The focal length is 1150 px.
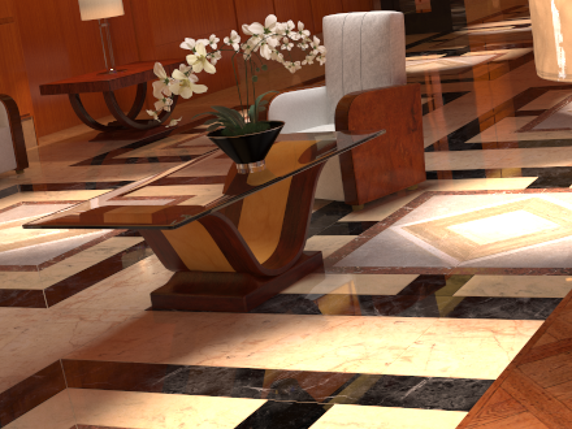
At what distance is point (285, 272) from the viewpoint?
4826 mm

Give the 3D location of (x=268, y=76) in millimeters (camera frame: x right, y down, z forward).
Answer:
(-193, -1492, 12465)

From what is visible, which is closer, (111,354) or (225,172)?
(111,354)

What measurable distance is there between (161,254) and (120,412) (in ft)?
3.71

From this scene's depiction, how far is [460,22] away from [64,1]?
595 cm

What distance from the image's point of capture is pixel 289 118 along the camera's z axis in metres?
6.31

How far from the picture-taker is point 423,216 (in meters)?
5.61

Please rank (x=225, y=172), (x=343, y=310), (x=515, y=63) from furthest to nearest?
1. (x=515, y=63)
2. (x=225, y=172)
3. (x=343, y=310)

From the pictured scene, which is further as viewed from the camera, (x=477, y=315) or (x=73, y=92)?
(x=73, y=92)

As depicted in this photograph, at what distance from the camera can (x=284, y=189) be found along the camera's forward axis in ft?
16.7

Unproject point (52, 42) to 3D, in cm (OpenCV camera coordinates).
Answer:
(-207, -154, 1046)

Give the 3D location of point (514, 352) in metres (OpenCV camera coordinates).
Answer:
(0.74, 0.45, 3.74)

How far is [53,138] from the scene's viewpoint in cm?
1015

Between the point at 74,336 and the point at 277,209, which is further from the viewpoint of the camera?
the point at 277,209

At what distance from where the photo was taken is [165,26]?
1099 centimetres

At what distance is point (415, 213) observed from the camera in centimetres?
568

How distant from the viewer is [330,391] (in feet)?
12.1

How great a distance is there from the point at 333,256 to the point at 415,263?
1.46 ft

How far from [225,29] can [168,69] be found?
2.49 metres

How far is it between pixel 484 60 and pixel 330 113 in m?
5.08

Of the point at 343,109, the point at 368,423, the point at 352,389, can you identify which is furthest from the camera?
the point at 343,109

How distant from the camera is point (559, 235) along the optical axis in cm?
492

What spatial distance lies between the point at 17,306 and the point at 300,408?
202 cm
